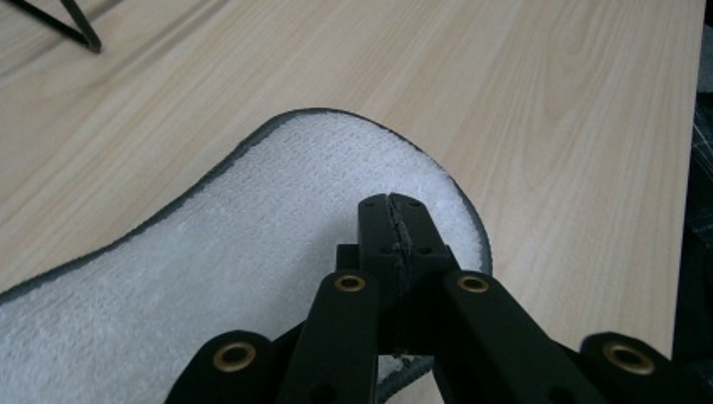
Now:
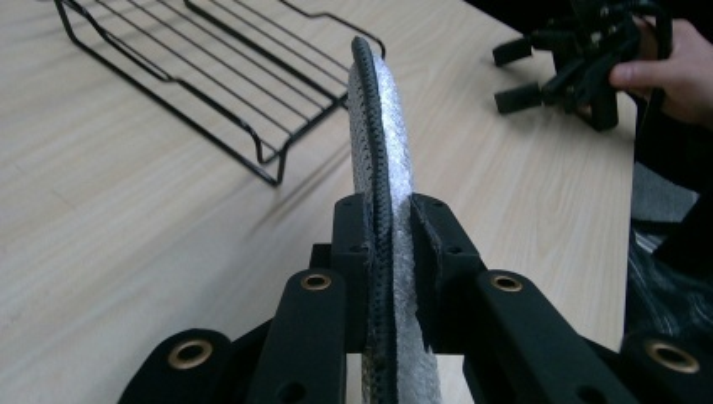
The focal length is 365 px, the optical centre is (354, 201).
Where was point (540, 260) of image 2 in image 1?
[549, 127]
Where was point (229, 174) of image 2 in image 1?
[19, 37]
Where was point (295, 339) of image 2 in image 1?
on the gripper
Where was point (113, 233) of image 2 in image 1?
out of view
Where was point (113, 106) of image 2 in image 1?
out of view
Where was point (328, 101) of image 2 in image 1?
out of view
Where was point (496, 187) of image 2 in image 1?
[482, 25]
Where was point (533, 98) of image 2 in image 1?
out of view
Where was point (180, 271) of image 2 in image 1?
out of view
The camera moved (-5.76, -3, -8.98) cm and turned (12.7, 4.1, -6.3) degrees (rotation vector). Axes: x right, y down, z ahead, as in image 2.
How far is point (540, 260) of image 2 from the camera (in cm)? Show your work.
Match in image 1: (549, 127)
Lens distortion: small
Corrected for the turn = (549, 127) rotated by (-12.7, -4.1, 6.3) degrees = (516, 229)
Disparity in y = 229 - 260 = -31 px
Pixels from centre = 229 - 201 = 28 px
Depth = (focal length * move down - pixels from centre * move ahead) / disparity = (365 * (-3) - 28 * (-8.98)) / (-31) = (-1095 - (-251.44)) / (-31) = -843.56 / (-31) = 27.2 cm
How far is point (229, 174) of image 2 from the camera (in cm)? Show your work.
Match in image 1: (19, 37)
Lens distortion: small
Corrected for the turn = (19, 37) rotated by (-12.7, -4.1, 6.3) degrees = (15, 84)
Disparity in x = 15 - 229 = -214 px
Pixels from centre = 15 - 354 = -339 px
Depth = (focal length * move right - pixels from centre * move ahead) / disparity = (365 * (-5.76) - (-339) * (-8.98)) / (-214) = (-2102.4 - 3044.22) / (-214) = -5146.62 / (-214) = 24.0 cm
